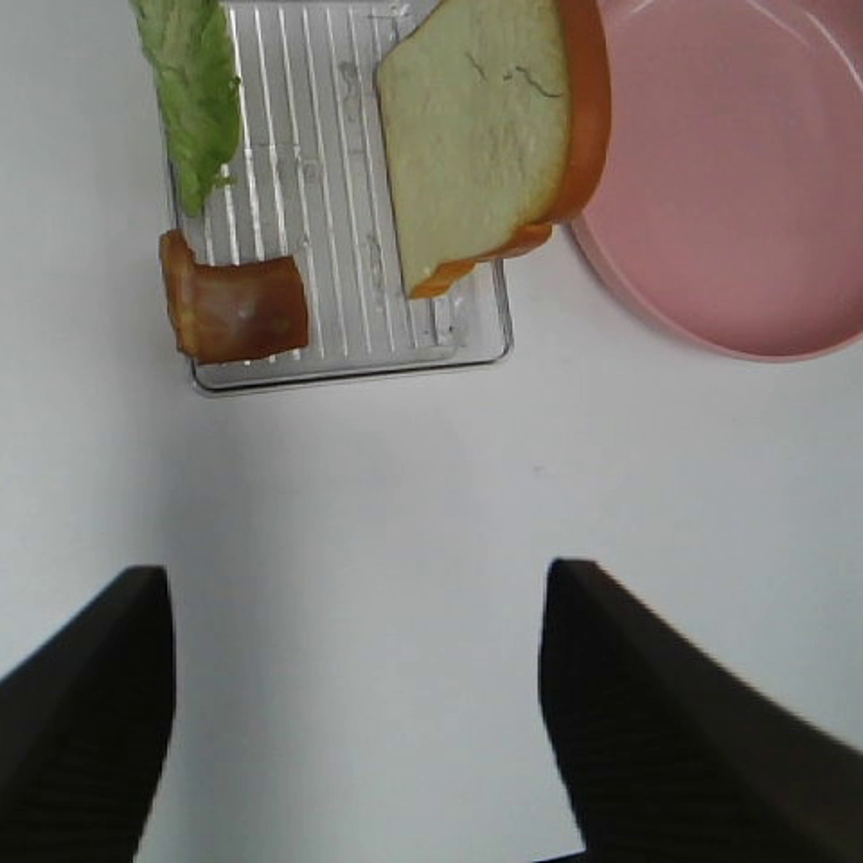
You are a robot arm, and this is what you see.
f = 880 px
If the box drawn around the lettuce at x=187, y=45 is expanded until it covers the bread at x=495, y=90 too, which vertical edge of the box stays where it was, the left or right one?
left
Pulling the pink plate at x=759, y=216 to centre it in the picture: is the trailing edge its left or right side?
right
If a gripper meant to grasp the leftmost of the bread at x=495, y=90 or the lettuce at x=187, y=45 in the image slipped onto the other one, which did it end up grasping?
the bread
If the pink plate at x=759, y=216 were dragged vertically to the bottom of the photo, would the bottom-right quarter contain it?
yes
